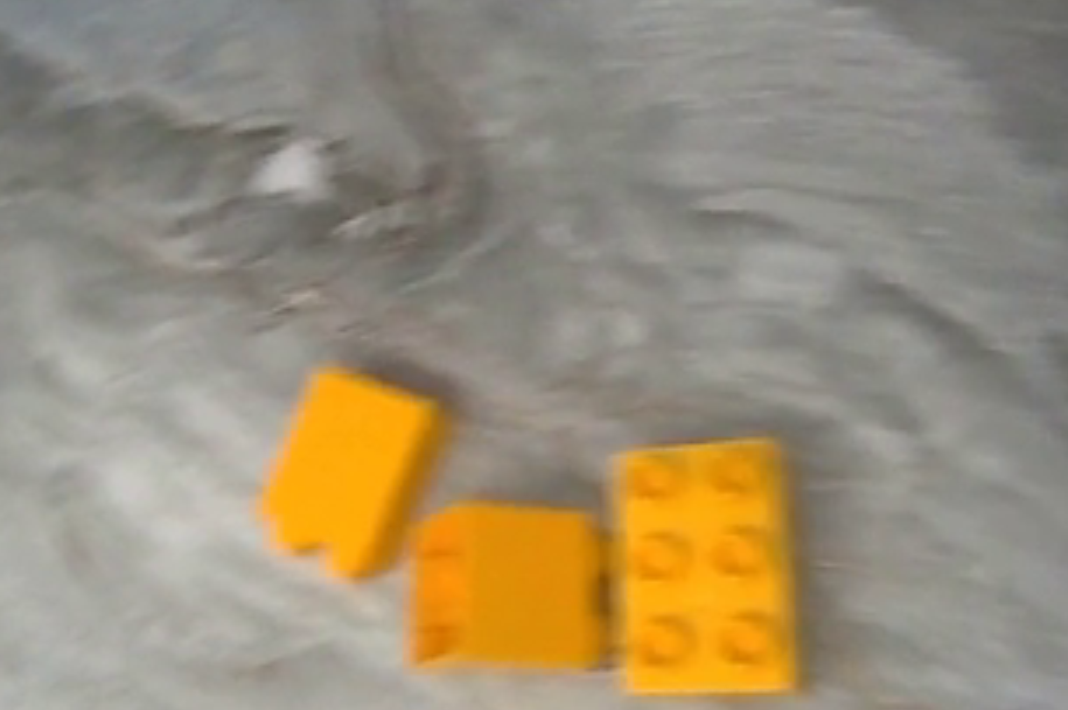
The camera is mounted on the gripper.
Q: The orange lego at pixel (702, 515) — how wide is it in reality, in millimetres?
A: 32 mm
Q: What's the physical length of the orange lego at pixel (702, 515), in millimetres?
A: 46 mm
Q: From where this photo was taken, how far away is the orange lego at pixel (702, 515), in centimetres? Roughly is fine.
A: 27 cm
